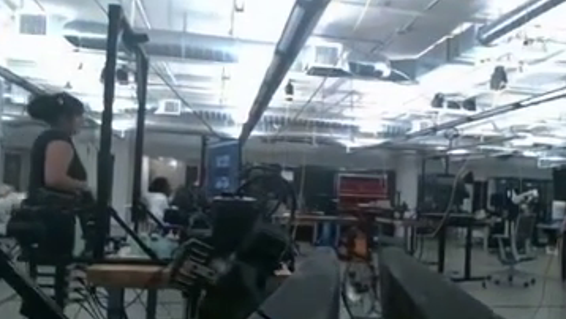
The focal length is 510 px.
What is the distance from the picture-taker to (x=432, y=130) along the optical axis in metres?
5.660

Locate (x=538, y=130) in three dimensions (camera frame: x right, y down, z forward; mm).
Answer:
(2889, -331, 5613)

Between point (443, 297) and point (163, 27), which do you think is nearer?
point (443, 297)

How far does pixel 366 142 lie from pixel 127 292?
3969 mm

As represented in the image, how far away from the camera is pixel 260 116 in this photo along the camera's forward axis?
5.460 metres

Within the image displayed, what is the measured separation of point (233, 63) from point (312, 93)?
917 mm

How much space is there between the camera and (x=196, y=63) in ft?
16.814

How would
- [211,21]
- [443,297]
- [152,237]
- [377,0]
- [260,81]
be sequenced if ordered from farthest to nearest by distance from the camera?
[260,81] > [211,21] > [377,0] > [152,237] > [443,297]

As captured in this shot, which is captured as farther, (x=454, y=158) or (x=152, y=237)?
(x=454, y=158)

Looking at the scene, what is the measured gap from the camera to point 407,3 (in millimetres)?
4539

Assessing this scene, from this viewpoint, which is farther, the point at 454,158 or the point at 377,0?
the point at 454,158

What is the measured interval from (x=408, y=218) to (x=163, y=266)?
3.957 m

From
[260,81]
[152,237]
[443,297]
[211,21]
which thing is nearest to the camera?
[443,297]

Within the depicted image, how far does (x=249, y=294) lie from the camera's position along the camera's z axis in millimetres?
614

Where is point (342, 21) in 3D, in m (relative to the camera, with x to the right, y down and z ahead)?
(0.574, -1.311, 4.921)

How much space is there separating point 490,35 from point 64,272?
4.095 meters

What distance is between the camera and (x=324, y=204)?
5432mm

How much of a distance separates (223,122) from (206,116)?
18.5 cm

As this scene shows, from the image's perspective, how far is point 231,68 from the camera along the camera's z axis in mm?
5188

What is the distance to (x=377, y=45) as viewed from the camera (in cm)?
533.5

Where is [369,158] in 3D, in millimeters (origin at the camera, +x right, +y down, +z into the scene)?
(964, -5, 5635)

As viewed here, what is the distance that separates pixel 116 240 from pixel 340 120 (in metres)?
3.645

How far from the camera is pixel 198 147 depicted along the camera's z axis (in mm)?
5096
